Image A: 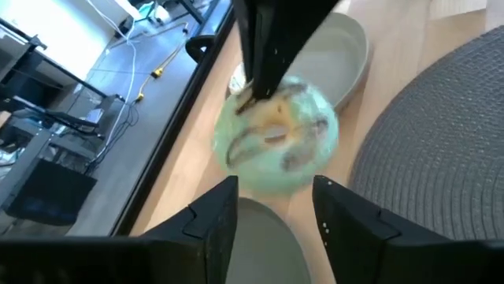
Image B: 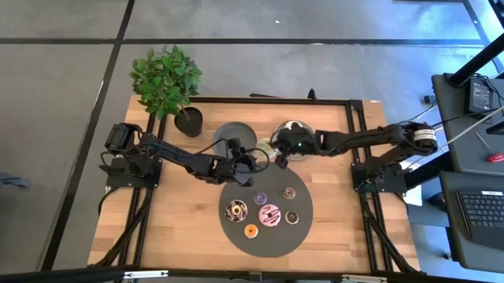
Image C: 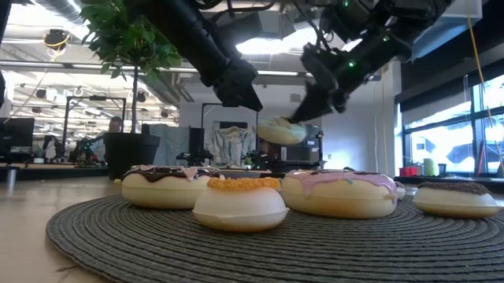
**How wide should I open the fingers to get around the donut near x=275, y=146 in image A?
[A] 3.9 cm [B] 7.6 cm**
B

